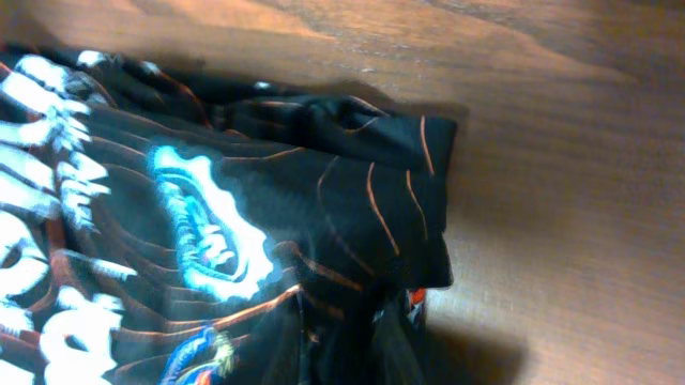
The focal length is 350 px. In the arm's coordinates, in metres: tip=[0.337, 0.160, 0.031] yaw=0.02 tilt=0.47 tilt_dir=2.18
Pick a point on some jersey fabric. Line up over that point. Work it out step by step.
Jersey fabric: pixel (243, 229)
Spot straight below the gripper: (351, 300)
Error right in the picture ~ -0.041 m
Error up in the picture ~ 0.020 m
Picture right, in the arm's axes = (cos(yaw), sin(yaw)) = (cos(0.02), sin(0.02)) = (1.000, 0.020)
Picture up, in the arm's axes = (-sin(yaw), cos(yaw)) = (-0.020, 1.000)
Move = error right * picture right + error up * picture up = -0.041 * (1.000, 0.020) + 0.020 * (-0.020, 1.000) = (-0.041, 0.019) m
Goal = tip + move = (0.337, 0.160) + (-0.041, 0.019) = (0.296, 0.179) m
Distance to move = sqrt((-0.041)**2 + 0.019**2) = 0.045 m
Already lined up (within 0.02 m)? 0.045 >= 0.02, so no
